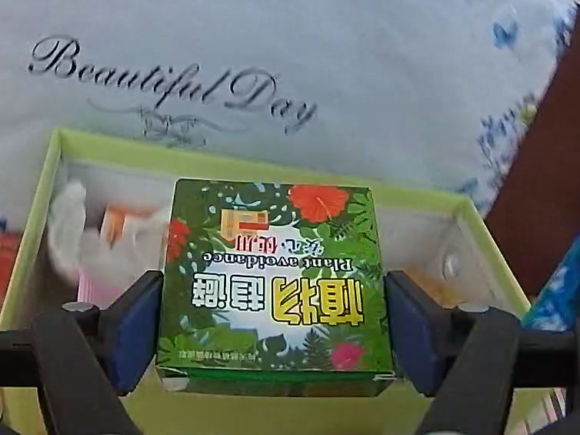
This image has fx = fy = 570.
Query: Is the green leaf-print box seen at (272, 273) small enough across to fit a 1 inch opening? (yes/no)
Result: no
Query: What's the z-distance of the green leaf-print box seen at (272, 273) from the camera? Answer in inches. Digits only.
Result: 6
